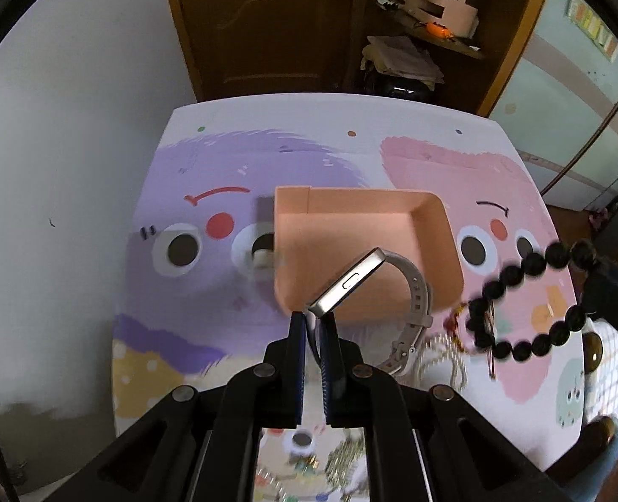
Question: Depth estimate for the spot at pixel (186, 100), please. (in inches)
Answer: 45in

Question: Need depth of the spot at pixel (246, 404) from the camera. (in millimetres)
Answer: 63mm

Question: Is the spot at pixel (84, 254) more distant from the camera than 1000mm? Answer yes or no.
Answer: no

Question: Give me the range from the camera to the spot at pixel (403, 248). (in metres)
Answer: 0.28m

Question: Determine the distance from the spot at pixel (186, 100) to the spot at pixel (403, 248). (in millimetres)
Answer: 1424mm

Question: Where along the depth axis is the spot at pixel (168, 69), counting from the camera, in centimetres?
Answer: 87cm

